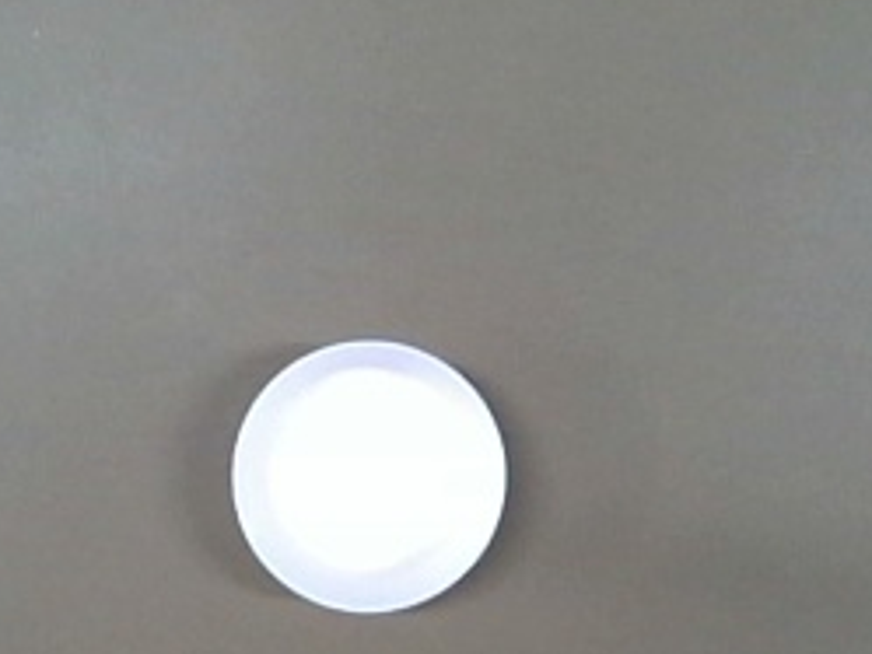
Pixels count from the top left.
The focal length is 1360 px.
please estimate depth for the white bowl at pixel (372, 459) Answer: About 63.7 cm
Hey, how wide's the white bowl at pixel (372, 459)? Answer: About 12.5 cm
